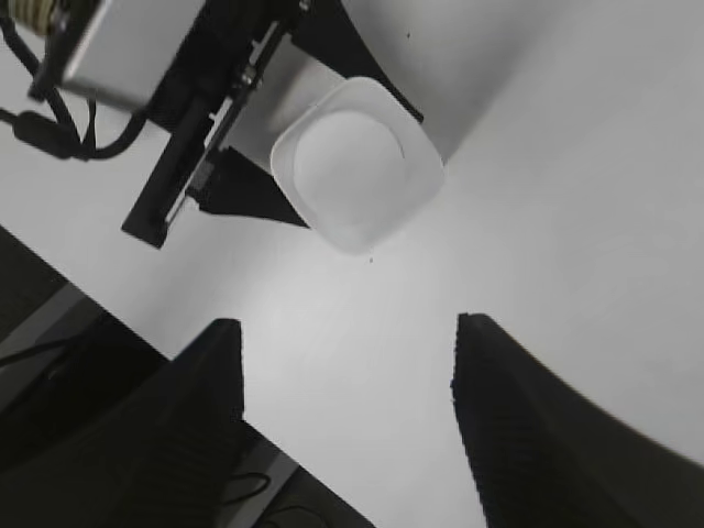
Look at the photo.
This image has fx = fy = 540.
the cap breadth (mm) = 55
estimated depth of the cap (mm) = 176
